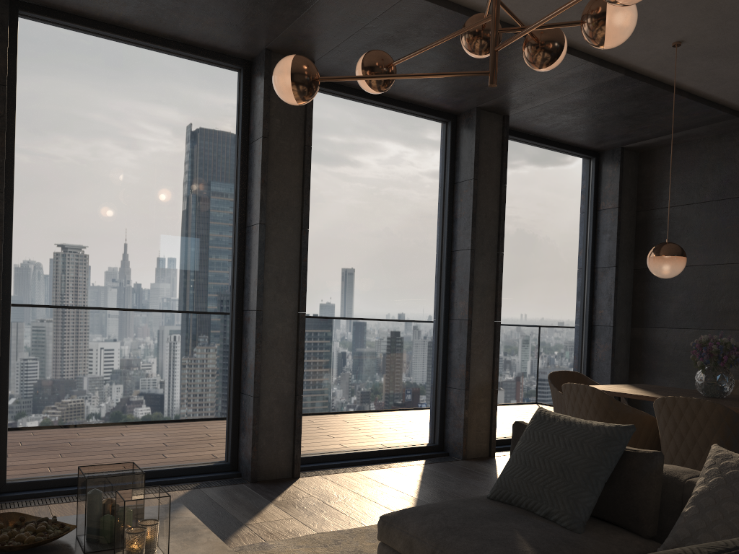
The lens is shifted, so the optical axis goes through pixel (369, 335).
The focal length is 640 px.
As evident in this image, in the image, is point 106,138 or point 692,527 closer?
point 692,527

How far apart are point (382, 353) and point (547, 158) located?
8.79 feet

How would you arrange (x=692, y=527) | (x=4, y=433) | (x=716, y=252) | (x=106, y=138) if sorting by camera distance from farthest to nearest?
1. (x=716, y=252)
2. (x=106, y=138)
3. (x=4, y=433)
4. (x=692, y=527)

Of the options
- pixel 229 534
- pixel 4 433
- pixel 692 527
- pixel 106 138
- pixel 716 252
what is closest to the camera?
pixel 692 527

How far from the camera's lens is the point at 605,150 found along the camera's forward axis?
6.55 metres

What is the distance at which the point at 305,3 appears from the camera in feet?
12.3

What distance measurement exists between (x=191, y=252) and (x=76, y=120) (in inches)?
42.5

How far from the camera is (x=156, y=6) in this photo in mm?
3851

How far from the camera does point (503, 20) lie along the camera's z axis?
3.96 m

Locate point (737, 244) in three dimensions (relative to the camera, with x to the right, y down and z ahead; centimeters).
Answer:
(331, -82, 573)

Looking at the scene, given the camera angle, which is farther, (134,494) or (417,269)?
(417,269)

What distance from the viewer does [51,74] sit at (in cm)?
396

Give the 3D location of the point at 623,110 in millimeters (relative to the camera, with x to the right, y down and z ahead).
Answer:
(2130, -1888, 5352)

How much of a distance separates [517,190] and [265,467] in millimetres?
3535

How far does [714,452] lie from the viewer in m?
2.36

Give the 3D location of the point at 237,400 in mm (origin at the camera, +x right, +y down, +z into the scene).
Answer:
(-962, 475, 4631)

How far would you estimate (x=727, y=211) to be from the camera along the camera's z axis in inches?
229

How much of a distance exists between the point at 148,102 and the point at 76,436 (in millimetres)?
2260

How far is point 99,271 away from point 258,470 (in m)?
1.72

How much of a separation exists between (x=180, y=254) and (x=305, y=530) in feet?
6.93

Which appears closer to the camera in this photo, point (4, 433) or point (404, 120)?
point (4, 433)

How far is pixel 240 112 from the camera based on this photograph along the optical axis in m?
4.59

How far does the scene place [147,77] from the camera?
168 inches
